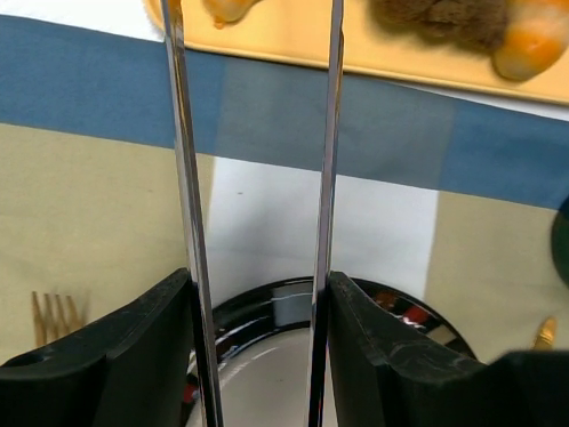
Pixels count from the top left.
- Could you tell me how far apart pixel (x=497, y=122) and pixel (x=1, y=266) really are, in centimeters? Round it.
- That's roughly 31 centimeters.
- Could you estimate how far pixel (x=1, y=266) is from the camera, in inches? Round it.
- About 10 inches from the camera.
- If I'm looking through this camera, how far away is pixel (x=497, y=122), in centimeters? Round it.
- That's 28 centimeters.
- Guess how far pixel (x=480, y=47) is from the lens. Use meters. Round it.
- Roughly 0.28 meters.
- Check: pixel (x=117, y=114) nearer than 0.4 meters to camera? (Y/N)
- Y
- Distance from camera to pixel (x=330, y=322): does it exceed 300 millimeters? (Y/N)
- N
